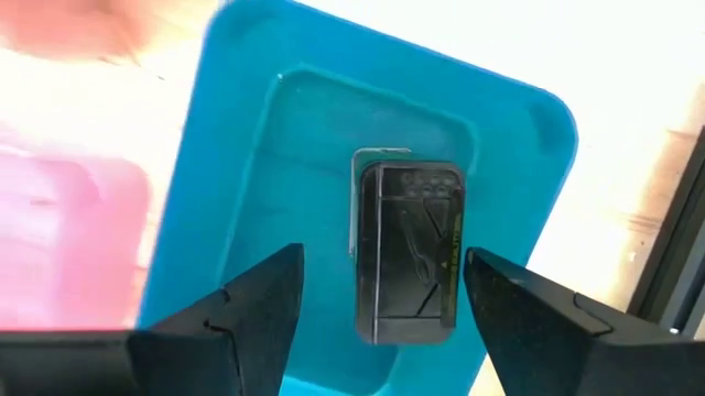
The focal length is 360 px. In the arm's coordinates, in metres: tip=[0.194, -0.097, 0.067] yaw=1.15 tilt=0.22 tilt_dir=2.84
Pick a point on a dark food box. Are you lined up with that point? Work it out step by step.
Dark food box: at (409, 252)
Spot straight below the gripper: (387, 261)
Offset right in the picture ≈ 0.006 m
Offset up in the picture ≈ 0.003 m
Picture right, in the arm's axes = (cos(yaw), sin(yaw)) = (cos(1.15), sin(1.15)) = (0.408, 0.913)
Picture up, in the arm's axes = (-sin(yaw), cos(yaw)) = (-0.913, 0.408)
Move = offset right × picture right + offset up × picture up = 0.006 × (0.408, 0.913) + 0.003 × (-0.913, 0.408) = (0.000, 0.007) m
New position = tip + move = (0.194, -0.097) + (0.000, 0.007) = (0.194, -0.090) m
Length of the move = √(0.000² + 0.007²) = 0.007 m
Lined up (within 0.02 m)? 0.007 < 0.02, so yes
